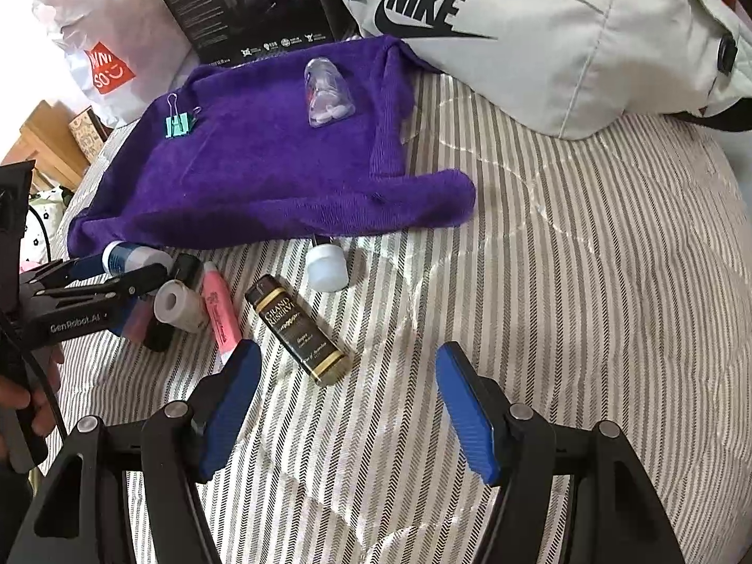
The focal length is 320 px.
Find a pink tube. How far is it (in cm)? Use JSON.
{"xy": [215, 288], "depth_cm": 20.8}
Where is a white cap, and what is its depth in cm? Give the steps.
Location: (326, 259)
Opposite edges: (322, 244), (330, 291)
Size in the image = √((330 - 322)² + (291 - 244)²) = 48 px
Physical size ≈ 2.8 cm
Distance = focal length · physical size / size in the image = 320 · 2.8 / 48 = 18.7 cm
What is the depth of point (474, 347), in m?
0.160
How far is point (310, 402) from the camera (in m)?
0.169
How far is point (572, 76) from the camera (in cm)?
14.6
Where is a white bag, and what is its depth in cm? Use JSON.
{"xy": [124, 46], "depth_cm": 28.1}
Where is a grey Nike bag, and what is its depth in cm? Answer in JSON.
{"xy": [540, 31], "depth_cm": 13.7}
